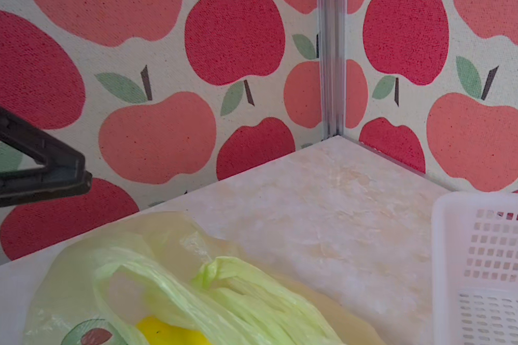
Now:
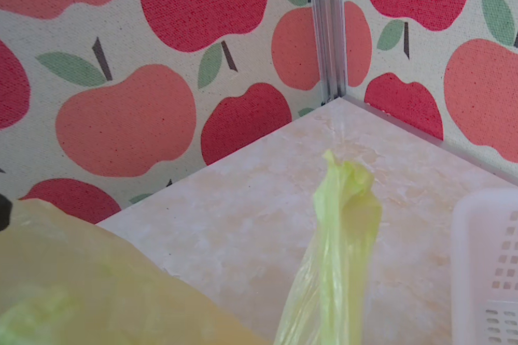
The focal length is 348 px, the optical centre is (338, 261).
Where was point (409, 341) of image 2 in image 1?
[397, 315]
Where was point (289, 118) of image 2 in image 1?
[293, 149]
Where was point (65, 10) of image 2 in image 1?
[125, 41]
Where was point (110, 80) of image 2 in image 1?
[150, 100]
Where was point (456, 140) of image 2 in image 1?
[436, 173]
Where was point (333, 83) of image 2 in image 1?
[333, 124]
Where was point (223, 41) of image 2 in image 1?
[245, 80]
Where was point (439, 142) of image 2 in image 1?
[422, 174]
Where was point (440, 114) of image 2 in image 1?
[423, 151]
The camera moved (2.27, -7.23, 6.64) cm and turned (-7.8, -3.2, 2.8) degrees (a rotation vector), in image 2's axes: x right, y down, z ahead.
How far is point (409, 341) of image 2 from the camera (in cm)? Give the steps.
In image 1: (397, 315)
Lens distortion: small
Corrected for the turn = (397, 315) rotated by (7.8, 3.2, -2.8) degrees = (418, 264)
Parallax in y = 264 - 341 = -77 px
Pixels from centre = 264 - 261 = 3 px
Depth = (focal length * move down - pixels from centre * move ahead) / parallax = (348 * (-7.23) - 3 * 6.64) / (-77) = (-2516.04 - 19.92) / (-77) = -2535.96 / (-77) = 32.9 cm
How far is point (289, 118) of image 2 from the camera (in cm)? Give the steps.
In image 1: (293, 149)
Lens distortion: small, but non-square pixels can throw off triangulation
Estimated depth ~ 67.7 cm
